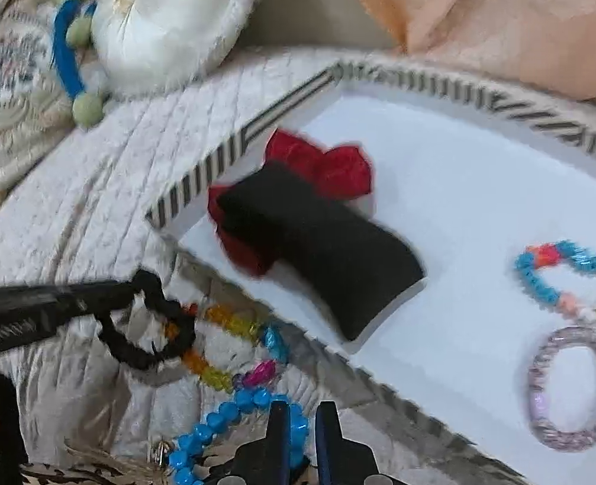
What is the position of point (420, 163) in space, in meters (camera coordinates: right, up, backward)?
(0.085, 0.059, -0.245)

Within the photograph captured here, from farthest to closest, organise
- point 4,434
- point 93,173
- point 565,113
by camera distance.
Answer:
point 93,173, point 565,113, point 4,434

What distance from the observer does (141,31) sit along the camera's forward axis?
440mm

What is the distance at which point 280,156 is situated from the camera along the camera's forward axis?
0.24m

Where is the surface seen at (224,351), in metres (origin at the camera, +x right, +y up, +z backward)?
(-0.041, -0.058, -0.189)

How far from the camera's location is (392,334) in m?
0.17

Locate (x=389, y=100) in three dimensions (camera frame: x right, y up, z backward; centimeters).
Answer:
(8.0, 13.0, -30.3)

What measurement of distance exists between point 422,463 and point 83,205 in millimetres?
392

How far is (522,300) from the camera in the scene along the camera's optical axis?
16.1 centimetres

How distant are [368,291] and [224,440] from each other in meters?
0.10

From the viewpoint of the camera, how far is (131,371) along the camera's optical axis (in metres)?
0.20

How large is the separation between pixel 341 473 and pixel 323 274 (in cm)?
11.1

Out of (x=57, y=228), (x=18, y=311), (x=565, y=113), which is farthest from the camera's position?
(x=57, y=228)

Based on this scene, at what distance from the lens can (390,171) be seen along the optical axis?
0.25 m

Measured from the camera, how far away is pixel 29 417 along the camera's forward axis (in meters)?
0.20

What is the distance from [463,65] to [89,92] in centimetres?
58.1

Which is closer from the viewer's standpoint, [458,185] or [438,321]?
[438,321]

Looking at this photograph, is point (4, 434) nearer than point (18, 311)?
No

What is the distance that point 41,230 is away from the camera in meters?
0.37

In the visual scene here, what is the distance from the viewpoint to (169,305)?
19.5 cm

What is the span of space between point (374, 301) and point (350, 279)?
0.02 m

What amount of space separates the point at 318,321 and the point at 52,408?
19.9 cm

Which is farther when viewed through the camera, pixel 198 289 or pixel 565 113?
pixel 565 113
